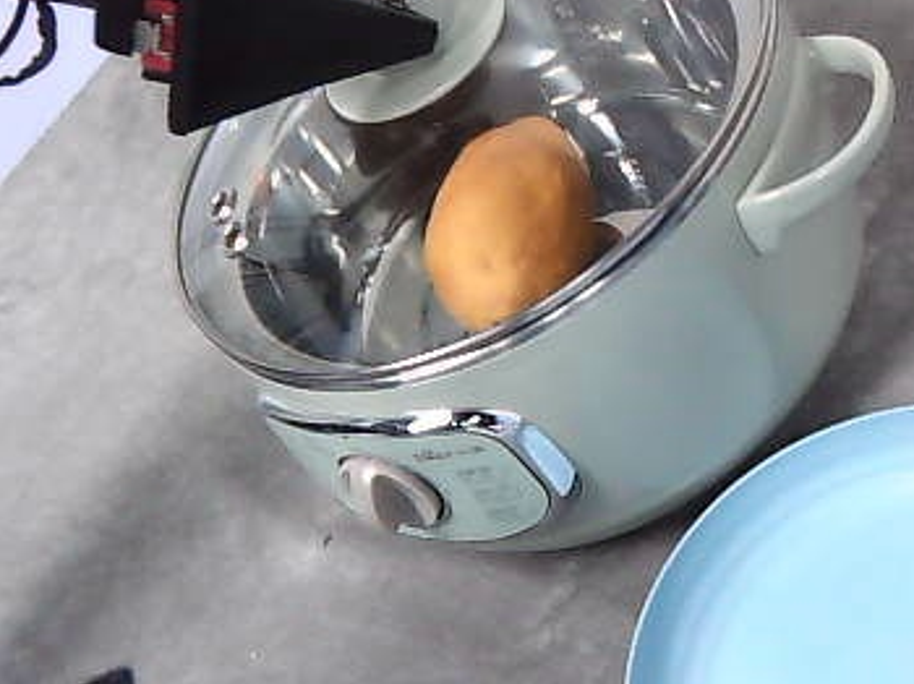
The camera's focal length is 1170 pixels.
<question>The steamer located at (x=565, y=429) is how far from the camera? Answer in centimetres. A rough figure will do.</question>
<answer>39 centimetres, roughly.</answer>
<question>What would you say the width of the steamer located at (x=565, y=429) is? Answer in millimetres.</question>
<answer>228 millimetres, roughly.</answer>
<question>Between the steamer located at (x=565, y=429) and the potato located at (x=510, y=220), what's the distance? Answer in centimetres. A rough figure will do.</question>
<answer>Looks like 9 centimetres.</answer>
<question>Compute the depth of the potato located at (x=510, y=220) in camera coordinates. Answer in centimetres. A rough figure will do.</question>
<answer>43 centimetres, roughly.</answer>
